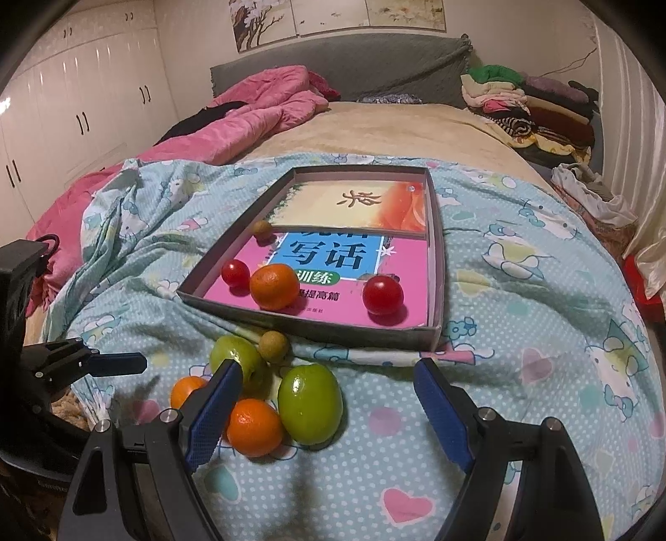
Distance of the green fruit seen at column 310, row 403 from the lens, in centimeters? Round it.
14 centimeters
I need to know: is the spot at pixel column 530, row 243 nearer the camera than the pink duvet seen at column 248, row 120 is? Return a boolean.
true
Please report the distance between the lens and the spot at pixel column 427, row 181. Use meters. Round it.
0.34 meters
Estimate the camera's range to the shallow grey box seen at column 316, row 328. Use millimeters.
167 millimeters
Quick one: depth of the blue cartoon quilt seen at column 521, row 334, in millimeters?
167 millimeters
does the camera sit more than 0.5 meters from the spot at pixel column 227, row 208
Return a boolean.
false
